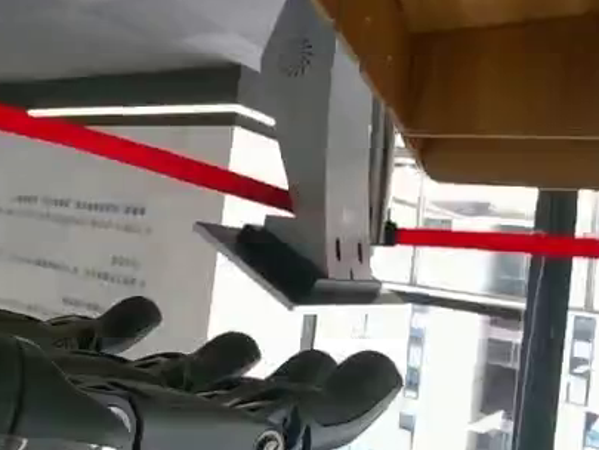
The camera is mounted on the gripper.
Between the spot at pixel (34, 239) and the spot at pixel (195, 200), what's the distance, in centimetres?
134.6 centimetres

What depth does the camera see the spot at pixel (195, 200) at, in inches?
142.2 inches

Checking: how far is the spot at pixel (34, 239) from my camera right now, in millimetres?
4175 millimetres

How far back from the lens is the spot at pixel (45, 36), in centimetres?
323.9 centimetres

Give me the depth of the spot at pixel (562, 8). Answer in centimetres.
28.0 centimetres

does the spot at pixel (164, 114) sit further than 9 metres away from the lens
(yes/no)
no

